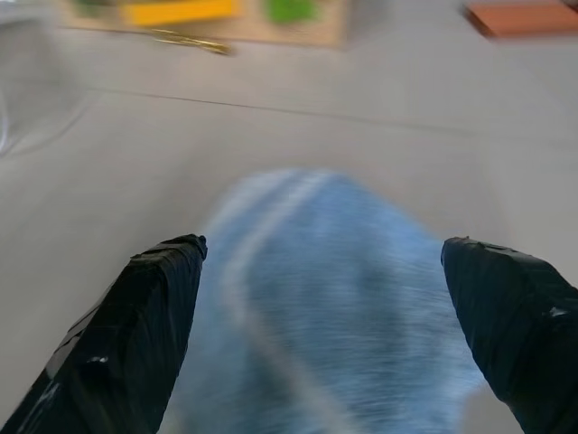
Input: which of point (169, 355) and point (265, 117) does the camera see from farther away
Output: Point (265, 117).
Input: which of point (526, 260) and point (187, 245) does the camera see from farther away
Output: Point (187, 245).
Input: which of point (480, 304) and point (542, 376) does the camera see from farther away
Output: Point (480, 304).
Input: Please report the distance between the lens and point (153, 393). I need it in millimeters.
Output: 67 millimeters or so.
